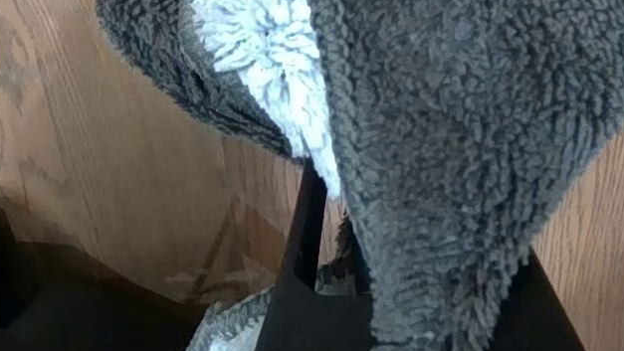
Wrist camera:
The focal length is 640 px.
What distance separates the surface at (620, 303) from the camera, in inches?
around 22.1 in

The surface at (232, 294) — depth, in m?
around 0.573 m

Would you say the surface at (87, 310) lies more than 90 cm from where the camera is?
no

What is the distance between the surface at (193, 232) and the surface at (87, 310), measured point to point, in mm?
around 103 mm

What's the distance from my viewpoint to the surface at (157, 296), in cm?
around 58.1 cm

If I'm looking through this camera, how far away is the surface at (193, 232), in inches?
around 21.4 in

